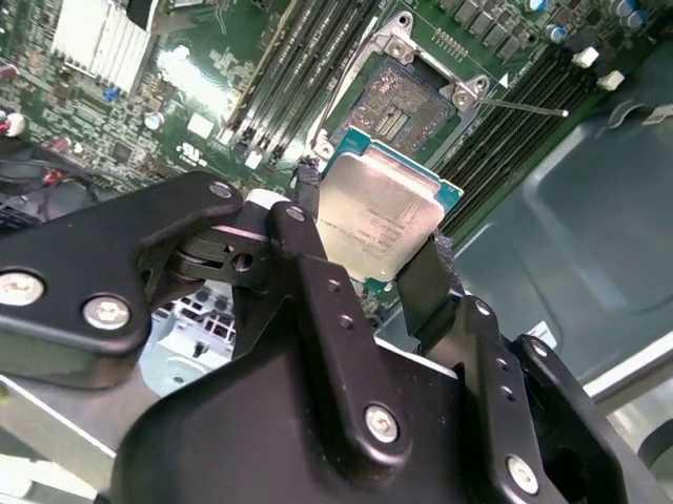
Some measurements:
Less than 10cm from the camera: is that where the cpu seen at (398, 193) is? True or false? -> False.
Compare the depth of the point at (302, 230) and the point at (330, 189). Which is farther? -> The point at (330, 189).
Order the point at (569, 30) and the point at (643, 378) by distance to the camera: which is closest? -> The point at (643, 378).
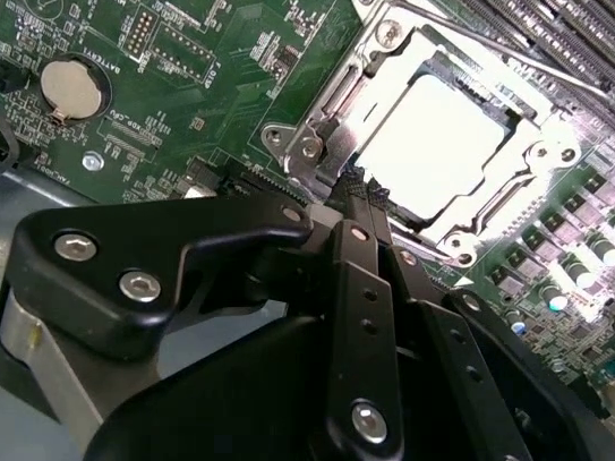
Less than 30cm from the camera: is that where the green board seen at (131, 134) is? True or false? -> True.
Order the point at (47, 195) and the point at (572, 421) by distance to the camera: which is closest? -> The point at (572, 421).
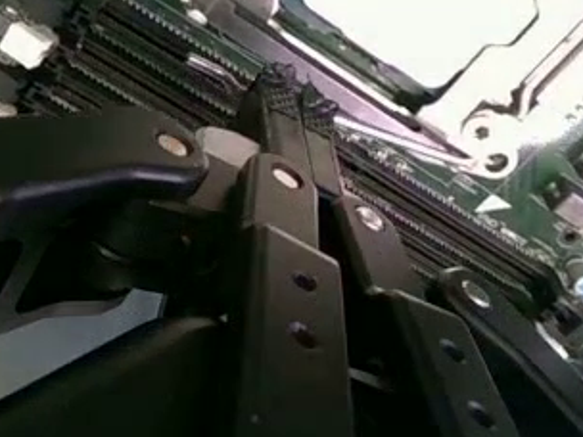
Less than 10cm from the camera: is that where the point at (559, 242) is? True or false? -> False.
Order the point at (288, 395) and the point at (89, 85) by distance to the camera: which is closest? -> The point at (288, 395).
